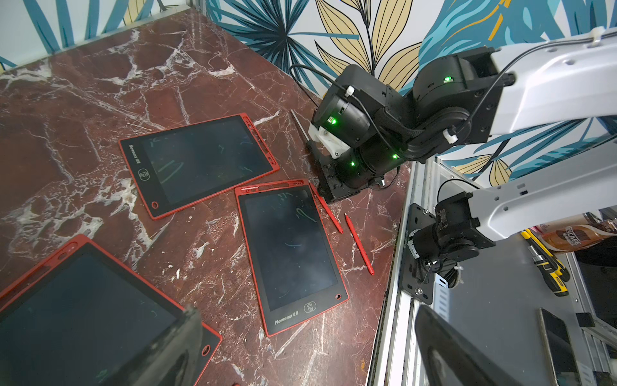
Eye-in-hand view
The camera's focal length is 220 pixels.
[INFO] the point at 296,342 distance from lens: 31 centimeters
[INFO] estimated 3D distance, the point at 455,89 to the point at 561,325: 65 centimeters
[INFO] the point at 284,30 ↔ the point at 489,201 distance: 59 centimeters
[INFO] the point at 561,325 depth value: 49 centimeters
